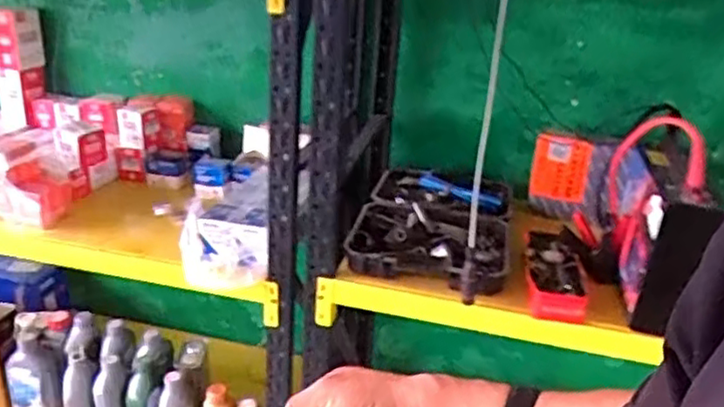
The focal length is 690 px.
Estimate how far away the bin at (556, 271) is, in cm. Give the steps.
Edges: (551, 232), (560, 321)
Actual size ~ 15.8 cm
Size in the image = sqrt((560 - 551)**2 + (321 - 232)**2) = 89 px
Distance = focal length * actual size / size in the image = 690 * 15.8 / 89 = 122.5 cm
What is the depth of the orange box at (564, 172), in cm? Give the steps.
Edges: (566, 135), (554, 200)
Actual size ~ 13.9 cm
Size in the image = sqrt((566 - 554)**2 + (200 - 135)**2) = 66 px
Distance = focal length * actual size / size in the image = 690 * 13.9 / 66 = 145.3 cm
